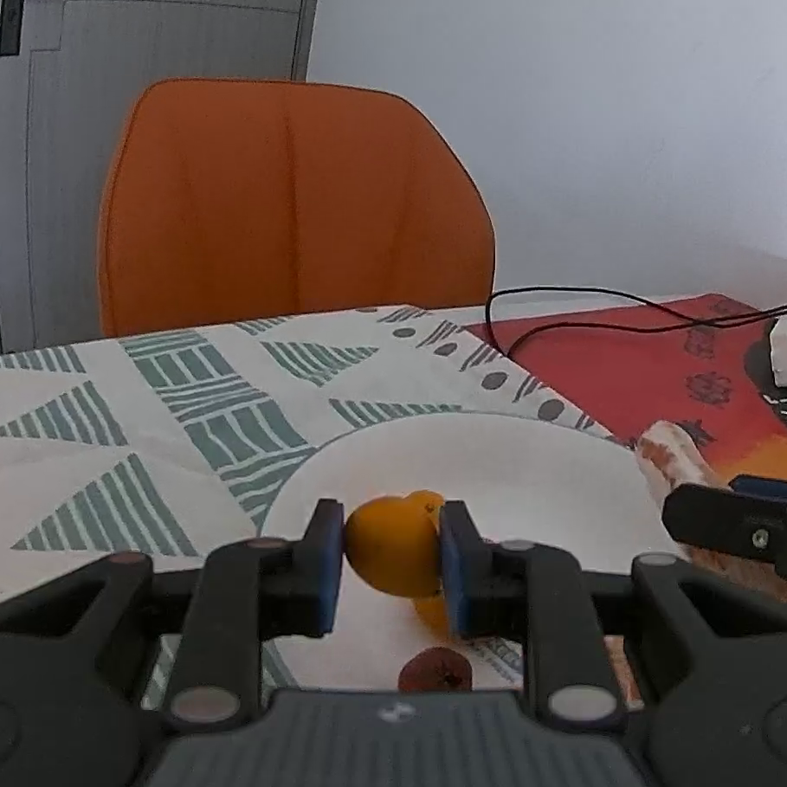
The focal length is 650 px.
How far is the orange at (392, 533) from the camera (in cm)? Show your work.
Actual span ≈ 2.2 cm
Edges: (390, 593), (394, 496)
Span in the image = sqrt((394 - 390)^2 + (593 - 496)^2) = 97 px
Depth = focal length * actual span / span in the image = 650 * 2.2 / 97 = 14.7 cm
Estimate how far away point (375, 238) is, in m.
0.752
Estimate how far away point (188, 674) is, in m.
0.064
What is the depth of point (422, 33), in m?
1.186
